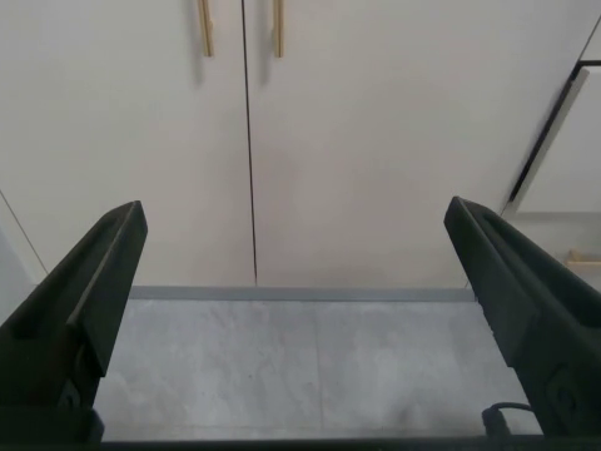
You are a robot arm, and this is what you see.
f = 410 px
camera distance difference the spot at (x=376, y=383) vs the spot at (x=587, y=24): 31.0cm.
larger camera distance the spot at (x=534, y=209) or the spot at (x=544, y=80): The spot at (x=534, y=209).
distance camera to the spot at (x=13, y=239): 69.6cm.
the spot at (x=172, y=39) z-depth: 47.6cm.
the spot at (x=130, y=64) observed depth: 49.4cm.
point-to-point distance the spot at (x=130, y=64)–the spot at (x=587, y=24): 55.3cm.
